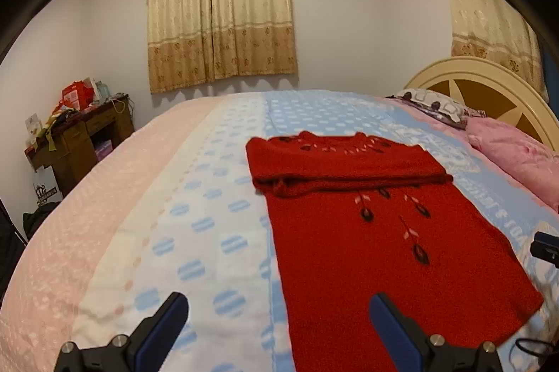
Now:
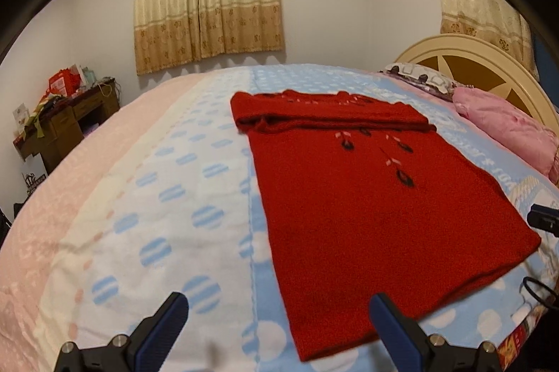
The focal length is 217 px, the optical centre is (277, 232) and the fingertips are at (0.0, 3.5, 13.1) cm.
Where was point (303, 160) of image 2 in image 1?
[323, 237]
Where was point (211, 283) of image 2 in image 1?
[236, 370]
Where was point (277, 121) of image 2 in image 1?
[295, 182]
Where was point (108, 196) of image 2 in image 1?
[124, 260]
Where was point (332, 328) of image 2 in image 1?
out of view
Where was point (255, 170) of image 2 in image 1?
[274, 249]
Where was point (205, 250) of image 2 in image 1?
[229, 339]
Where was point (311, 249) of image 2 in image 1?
[327, 342]
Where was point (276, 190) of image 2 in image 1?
[296, 275]
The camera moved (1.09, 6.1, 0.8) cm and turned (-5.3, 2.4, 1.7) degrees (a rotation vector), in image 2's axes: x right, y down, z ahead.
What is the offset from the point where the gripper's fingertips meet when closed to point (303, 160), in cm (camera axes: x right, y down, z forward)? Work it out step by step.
Same point in image 1: (323, 237)
Lens distortion: small
With the camera's turn undone = (323, 237) rotated by (5.3, -2.4, -1.7) degrees = (314, 216)
Shift in y = 216 − 160 = 56 px
Pixels from centre = 216 − 232 = -16 px
Depth = (focal length × move down − pixels from centre × move ahead) ÷ shift = (217 × 6.1 − (-16) × 0.8) ÷ 56 = (1323.7 − (-12.8)) ÷ 56 = 1336.5 ÷ 56 = 23.9 cm
Right of the camera ≈ 3.1 cm
Down from the camera ≈ -8.3 cm
From the fingertips = (right, down, depth) − fingertips = (3.1, -8.3, 23.9) − (0.0, 3.5, 13.1) = (3.1, -11.8, 10.8) cm
Between the fingers? no
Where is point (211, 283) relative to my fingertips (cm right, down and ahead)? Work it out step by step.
Same point in image 1: (236, 370)
Lens distortion: too large to triangulate
Depth ≈ 14.4 cm
Right of the camera ≈ -4.6 cm
Down from the camera ≈ 3.5 cm
From the fingertips = (right, down, depth) − fingertips = (-4.6, 3.5, 14.4) − (0.0, 3.5, 13.1) = (-4.6, 0.0, 1.3) cm
Between the fingers? maybe
